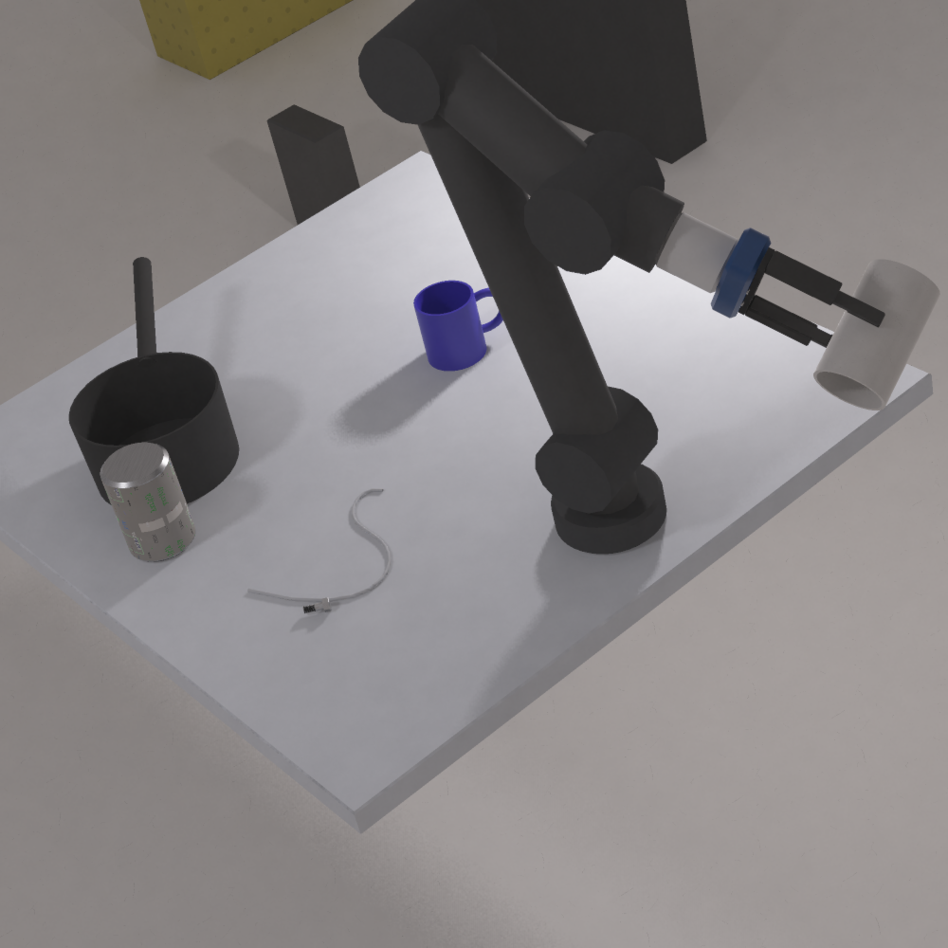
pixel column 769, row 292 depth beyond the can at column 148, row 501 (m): 1.69
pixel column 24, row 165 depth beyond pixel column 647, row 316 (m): 2.44
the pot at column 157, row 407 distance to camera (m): 2.43
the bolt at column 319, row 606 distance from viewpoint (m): 2.13
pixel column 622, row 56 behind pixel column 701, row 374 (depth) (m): 1.91
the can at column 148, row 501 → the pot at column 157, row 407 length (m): 0.26
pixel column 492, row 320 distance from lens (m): 2.44
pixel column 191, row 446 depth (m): 2.29
